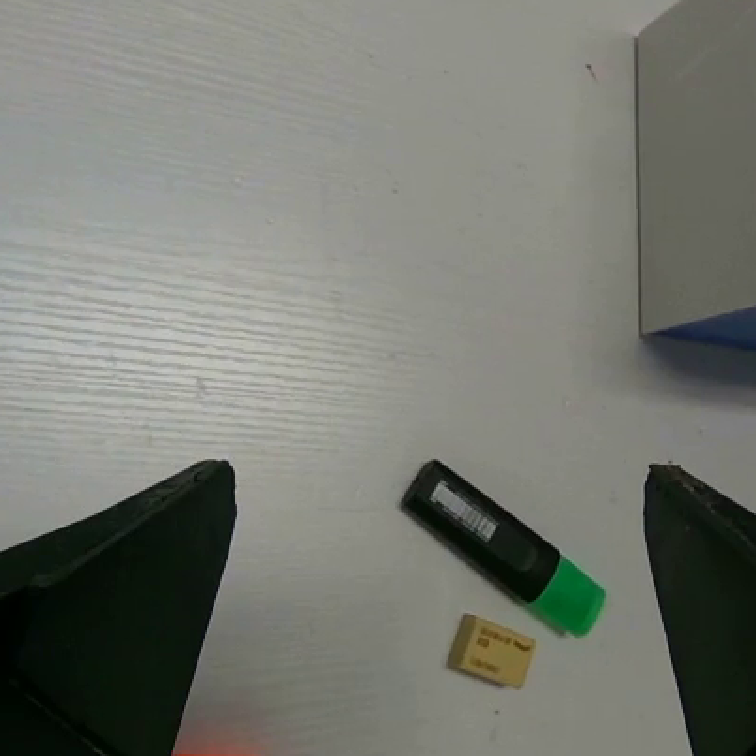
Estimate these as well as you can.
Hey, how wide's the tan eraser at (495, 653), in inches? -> Roughly 0.8 inches.
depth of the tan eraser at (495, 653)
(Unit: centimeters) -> It's roughly 31.0 centimeters from the lens.
